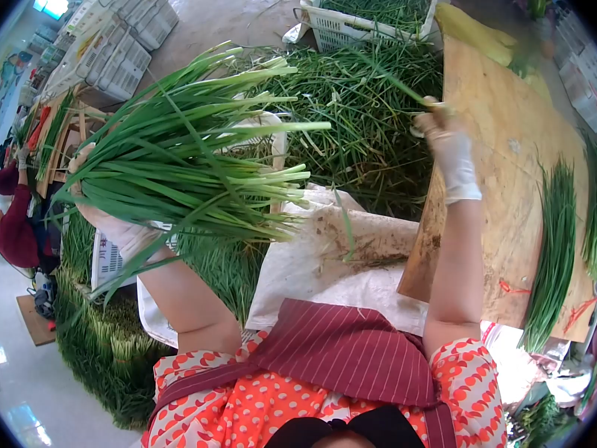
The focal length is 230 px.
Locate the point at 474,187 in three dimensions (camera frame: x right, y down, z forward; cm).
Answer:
(21.1, -4.3, 21.3)

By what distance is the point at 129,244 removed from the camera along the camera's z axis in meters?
0.20

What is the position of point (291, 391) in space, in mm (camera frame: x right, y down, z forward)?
(-6, 162, 178)

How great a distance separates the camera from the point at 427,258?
12.59 inches

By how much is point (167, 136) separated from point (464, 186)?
0.34 metres

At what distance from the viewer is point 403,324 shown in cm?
31.1

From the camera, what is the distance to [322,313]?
0.26 meters

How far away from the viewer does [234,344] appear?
0.26m

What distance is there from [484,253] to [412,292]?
0.506 ft

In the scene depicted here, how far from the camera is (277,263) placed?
39.6cm

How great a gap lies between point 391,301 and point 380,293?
0.02m

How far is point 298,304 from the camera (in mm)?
283

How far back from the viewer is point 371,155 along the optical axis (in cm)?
54.4

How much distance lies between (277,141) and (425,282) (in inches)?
16.80

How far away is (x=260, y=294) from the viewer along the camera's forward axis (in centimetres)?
38.9

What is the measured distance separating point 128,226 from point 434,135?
1.251ft

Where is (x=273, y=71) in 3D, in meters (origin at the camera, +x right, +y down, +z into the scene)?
(-0.024, -0.155, 0.195)
